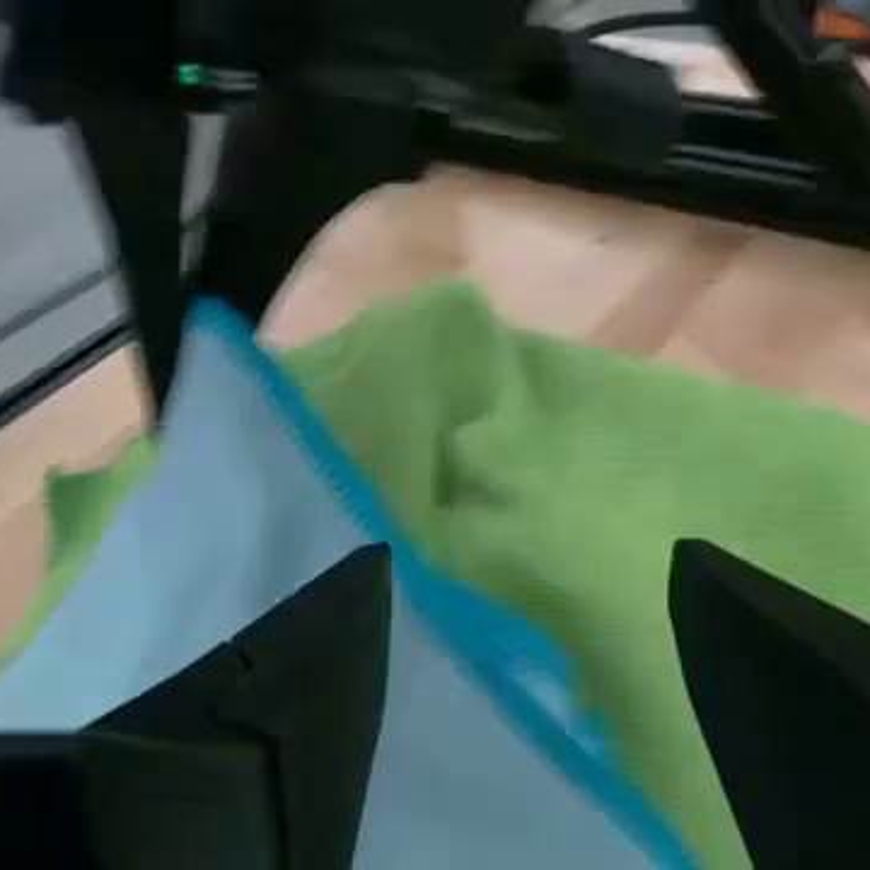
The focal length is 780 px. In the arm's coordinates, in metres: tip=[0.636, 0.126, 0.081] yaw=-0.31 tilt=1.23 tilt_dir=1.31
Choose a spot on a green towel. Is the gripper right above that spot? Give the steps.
Green towel: at (644, 486)
Spot straight below the gripper: (554, 823)
Error right in the image ~ 0.031 m
Error up in the image ~ 0.072 m
Image right, in the arm's axes = (cos(yaw), sin(yaw)) = (cos(-0.31), sin(-0.31)) = (0.952, -0.305)
Image up, in the arm's axes = (-sin(yaw), cos(yaw)) = (0.305, 0.952)
Move = error right * image right + error up * image up = 0.031 * (0.952, -0.305) + 0.072 * (0.305, 0.952) = (0.051, 0.059) m
Target = tip + move = (0.636, 0.126) + (0.051, 0.059) = (0.687, 0.185) m
Length of the move = sqrt(0.051**2 + 0.059**2) = 0.078 m
Lined up (within 0.02 m)? 0.078 >= 0.02, so no
